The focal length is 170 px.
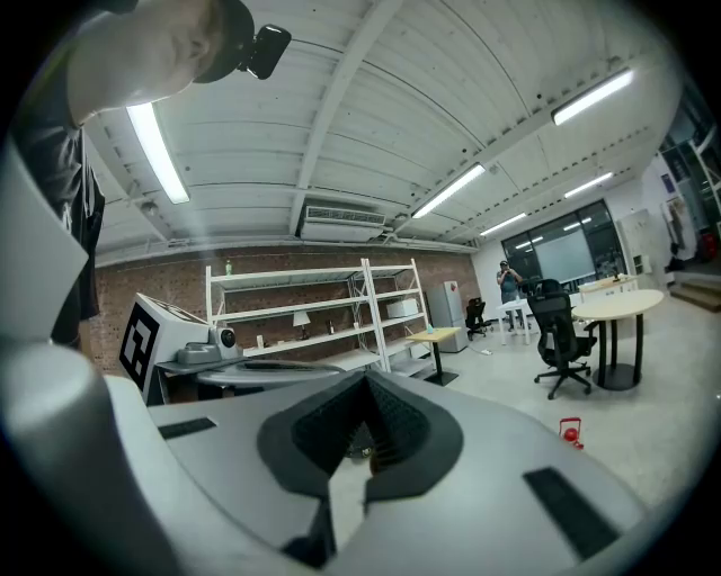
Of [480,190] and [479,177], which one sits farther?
[480,190]

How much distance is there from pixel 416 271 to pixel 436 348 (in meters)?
1.401

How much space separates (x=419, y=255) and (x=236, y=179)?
159.70 inches

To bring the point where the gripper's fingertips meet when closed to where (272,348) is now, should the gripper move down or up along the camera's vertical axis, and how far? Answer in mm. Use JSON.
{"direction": "down", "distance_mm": 604}

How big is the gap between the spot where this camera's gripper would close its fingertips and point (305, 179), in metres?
2.109

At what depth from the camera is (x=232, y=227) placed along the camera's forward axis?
2324mm

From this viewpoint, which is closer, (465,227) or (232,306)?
(232,306)

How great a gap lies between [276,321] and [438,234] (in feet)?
15.036

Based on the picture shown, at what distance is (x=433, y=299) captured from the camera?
12.427 feet

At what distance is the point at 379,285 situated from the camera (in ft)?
11.234

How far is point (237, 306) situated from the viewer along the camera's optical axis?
7.115ft

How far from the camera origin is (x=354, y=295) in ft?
10.022

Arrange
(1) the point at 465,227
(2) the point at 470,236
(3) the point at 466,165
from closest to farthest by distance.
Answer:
(3) the point at 466,165 → (1) the point at 465,227 → (2) the point at 470,236

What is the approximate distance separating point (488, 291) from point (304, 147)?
657.4 centimetres

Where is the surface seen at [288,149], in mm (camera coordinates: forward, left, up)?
(1382, 787, 1465)

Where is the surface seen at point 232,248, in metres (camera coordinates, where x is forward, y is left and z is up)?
(2.294, 2.121, 0.674)

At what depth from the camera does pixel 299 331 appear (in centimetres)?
253.6

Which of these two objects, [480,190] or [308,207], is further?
[480,190]

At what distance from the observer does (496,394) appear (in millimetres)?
1529

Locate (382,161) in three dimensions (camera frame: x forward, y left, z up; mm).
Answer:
(1833, -220, 1614)

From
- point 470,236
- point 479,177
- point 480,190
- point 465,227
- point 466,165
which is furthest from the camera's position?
point 470,236

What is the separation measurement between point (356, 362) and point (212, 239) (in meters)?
2.821

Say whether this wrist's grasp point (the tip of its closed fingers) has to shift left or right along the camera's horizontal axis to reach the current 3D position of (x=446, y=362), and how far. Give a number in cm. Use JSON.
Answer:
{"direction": "right", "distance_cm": 160.0}

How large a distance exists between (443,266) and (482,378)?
3.403 metres

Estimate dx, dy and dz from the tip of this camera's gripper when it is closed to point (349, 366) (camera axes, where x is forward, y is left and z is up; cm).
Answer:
(197.6, 18.7, -93.1)

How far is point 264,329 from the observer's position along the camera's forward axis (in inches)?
90.45

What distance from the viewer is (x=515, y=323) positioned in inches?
127.66
